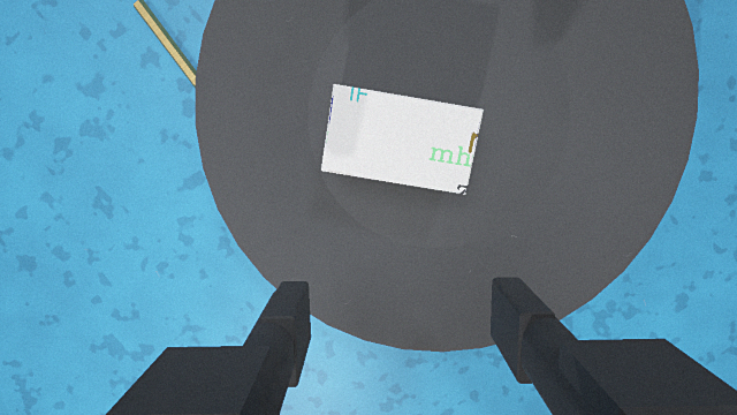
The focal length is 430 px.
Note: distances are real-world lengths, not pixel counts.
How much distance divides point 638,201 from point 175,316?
0.815 ft

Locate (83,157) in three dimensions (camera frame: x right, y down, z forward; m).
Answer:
(-0.148, -0.026, 0.223)

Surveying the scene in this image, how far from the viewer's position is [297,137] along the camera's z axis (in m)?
0.215

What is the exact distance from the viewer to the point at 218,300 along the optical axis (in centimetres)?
23.8

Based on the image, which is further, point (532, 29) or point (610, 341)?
point (532, 29)

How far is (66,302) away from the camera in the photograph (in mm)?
238

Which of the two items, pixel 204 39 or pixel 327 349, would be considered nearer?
pixel 204 39

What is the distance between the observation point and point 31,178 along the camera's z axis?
22.5 cm

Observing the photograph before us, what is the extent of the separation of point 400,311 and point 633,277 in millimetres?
131

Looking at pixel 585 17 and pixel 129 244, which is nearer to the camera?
pixel 585 17

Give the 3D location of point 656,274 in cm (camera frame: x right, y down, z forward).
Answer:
(15.8, 3.7, 23.6)

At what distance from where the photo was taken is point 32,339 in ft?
0.794

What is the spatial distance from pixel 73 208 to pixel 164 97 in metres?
0.078

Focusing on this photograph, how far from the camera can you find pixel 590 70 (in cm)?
20.8

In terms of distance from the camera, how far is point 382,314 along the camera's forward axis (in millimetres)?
220

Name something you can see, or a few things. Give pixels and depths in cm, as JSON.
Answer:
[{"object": "plate", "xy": [536, 168], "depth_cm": 22.1}, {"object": "box", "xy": [401, 138], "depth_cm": 17.5}]

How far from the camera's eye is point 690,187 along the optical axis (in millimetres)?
227

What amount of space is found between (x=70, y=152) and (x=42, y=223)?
4.2 cm
